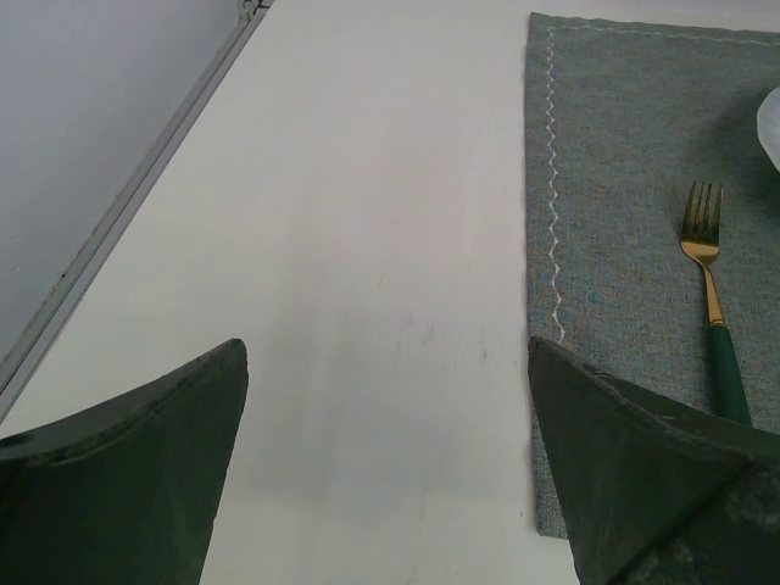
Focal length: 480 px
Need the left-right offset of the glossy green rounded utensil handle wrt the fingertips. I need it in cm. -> 17.9 right
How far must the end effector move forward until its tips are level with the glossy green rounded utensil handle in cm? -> 3.5
